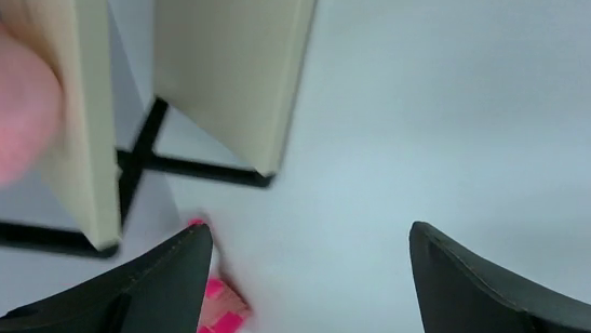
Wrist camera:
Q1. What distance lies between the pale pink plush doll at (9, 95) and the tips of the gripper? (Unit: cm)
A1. 23.5 centimeters

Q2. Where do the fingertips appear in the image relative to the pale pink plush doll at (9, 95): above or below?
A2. below

